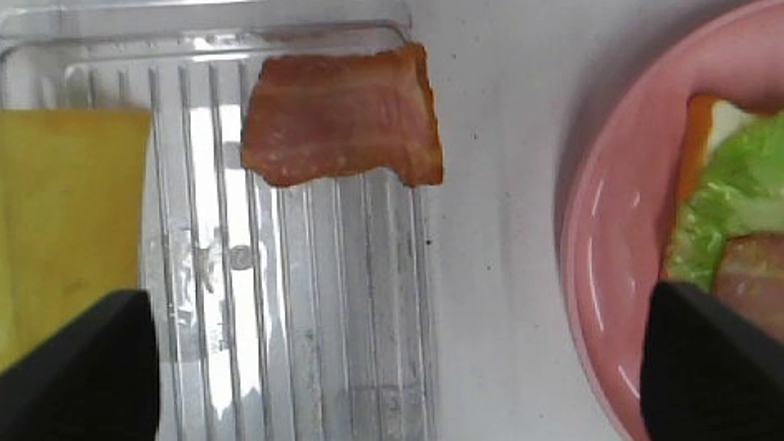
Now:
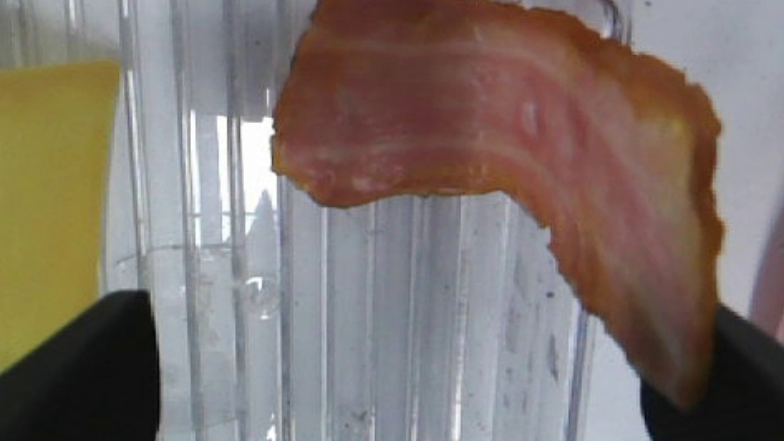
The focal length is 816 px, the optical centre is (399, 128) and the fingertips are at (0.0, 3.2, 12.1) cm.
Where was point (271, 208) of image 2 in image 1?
[243, 198]
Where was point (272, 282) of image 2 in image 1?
[247, 247]
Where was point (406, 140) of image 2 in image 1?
[320, 143]
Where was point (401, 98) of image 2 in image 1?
[315, 118]
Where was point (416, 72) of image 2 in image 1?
[322, 102]
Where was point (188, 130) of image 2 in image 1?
[190, 153]
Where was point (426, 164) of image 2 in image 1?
[333, 157]
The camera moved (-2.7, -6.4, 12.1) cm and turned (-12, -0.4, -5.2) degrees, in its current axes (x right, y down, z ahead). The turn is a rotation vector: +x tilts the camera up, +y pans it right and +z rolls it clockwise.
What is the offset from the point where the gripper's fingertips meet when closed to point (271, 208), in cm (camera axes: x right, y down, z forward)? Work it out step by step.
In image 1: (243, 198)
Lens distortion: small
With the camera's turn undone = (243, 198) rotated by (12, 0.4, 5.2) degrees = (250, 12)
Disparity in y = 12 − 208 = -196 px
Pixels from centre = 12 − 128 = -116 px
Depth = (focal length × move down − pixels from centre × move ahead) / disparity = (816 × (-6.4) − (-116) × 12.1) / (-196) = (-5222.4 − (-1403.6)) / (-196) = -3818.8 / (-196) = 19.5 cm
Right of the camera = (x − centre x) × depth / focal length = (271 − 399) × 19.5 / 816 = -3.1 cm
Down from the camera = (y − centre y) × depth / focal length = (208 − 128) × 19.5 / 816 = 1.9 cm
From the fingertips = (right, down, depth) − fingertips = (-3.1, 1.9, 19.5) − (0.0, 3.2, 12.1) = (-3.1, -1.3, 7.4) cm
Between the fingers? no
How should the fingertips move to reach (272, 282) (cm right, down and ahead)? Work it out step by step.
In image 1: (247, 247)
Lens distortion: small
With the camera's turn undone = (247, 247) rotated by (12, 0.4, 5.2) degrees = (252, 61)
Disparity in y = 61 − 282 = -221 px
Pixels from centre = 61 − 128 = -67 px
Depth = (focal length × move down − pixels from centre × move ahead) / disparity = (816 × (-6.4) − (-67) × 12.1) / (-221) = (-5222.4 − (-810.7)) / (-221) = -4411.7 / (-221) = 20.0 cm
Right of the camera = (x − centre x) × depth / focal length = (272 − 399) × 20.0 / 816 = -3.1 cm
Down from the camera = (y − centre y) × depth / focal length = (282 − 128) × 20.0 / 816 = 3.8 cm
From the fingertips = (right, down, depth) − fingertips = (-3.1, 3.8, 20.0) − (0.0, 3.2, 12.1) = (-3.1, 0.6, 7.9) cm
Between the fingers? no
